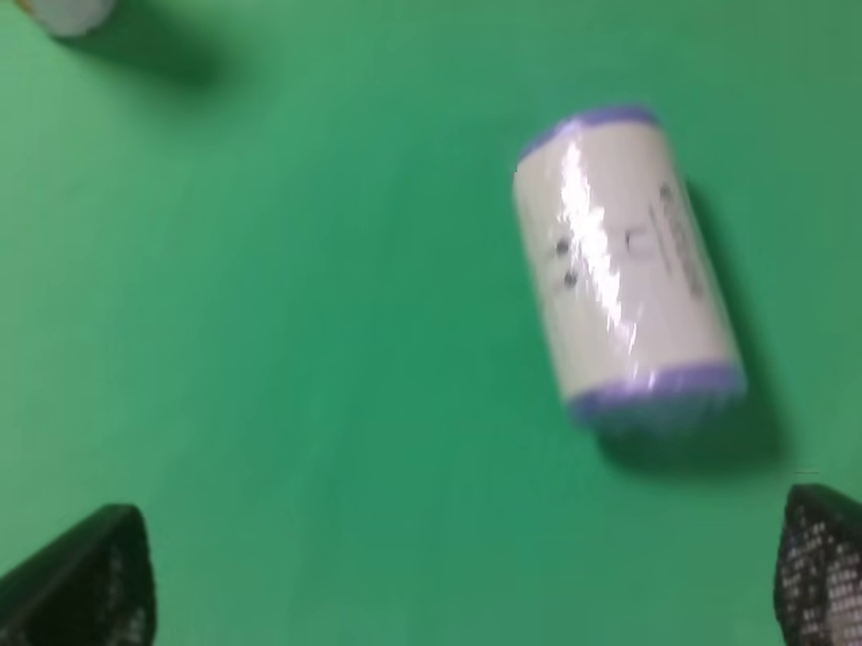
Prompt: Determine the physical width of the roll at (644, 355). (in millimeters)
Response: 61

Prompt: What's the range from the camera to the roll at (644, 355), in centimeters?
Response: 27.2

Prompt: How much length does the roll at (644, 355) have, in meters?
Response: 0.119

